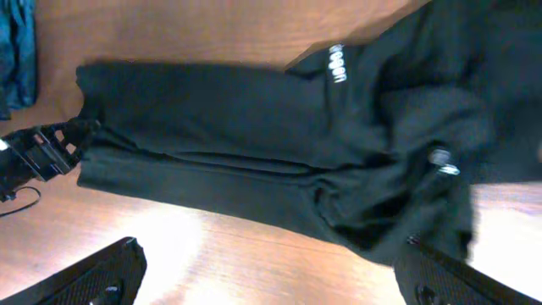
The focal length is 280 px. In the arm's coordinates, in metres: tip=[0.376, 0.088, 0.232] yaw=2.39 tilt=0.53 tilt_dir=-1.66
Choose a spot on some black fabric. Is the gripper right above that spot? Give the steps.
Black fabric: at (292, 149)
Where the gripper would land: (337, 181)
Error right in the picture ≈ -0.053 m
Error up in the picture ≈ 0.034 m
Picture right, in the arm's axes = (cos(yaw), sin(yaw)) = (cos(2.39), sin(2.39)) = (-0.731, 0.683)
Picture up, in the arm's axes = (-sin(yaw), cos(yaw)) = (-0.683, -0.731)
Move = error right × picture right + error up × picture up = -0.053 × (-0.731, 0.683) + 0.034 × (-0.683, -0.731) = (0.016, -0.061) m
Goal = tip + move = (0.376, 0.088) + (0.016, -0.061) = (0.392, 0.027) m
Length of the move = √(0.016² + (-0.061)²) = 0.063 m
Lined up (within 0.02 m)? 0.063 ≥ 0.02, so no
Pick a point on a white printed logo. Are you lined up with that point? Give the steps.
White printed logo: at (335, 66)
Where the gripper would land: (337, 181)
Error right in the picture ≈ -0.002 m
Error up in the picture ≈ 0.121 m
Picture right, in the arm's axes = (cos(yaw), sin(yaw)) = (cos(2.39), sin(2.39)) = (-0.731, 0.683)
Picture up, in the arm's axes = (-sin(yaw), cos(yaw)) = (-0.683, -0.731)
Move = error right × picture right + error up × picture up = -0.002 × (-0.731, 0.683) + 0.121 × (-0.683, -0.731) = (-0.081, -0.090) m
Goal = tip + move = (0.376, 0.088) + (-0.081, -0.090) = (0.295, -0.002) m
Length of the move = √((-0.081)² + (-0.090)²) = 0.121 m
Lined up (within 0.02 m)? 0.121 ≥ 0.02, so no
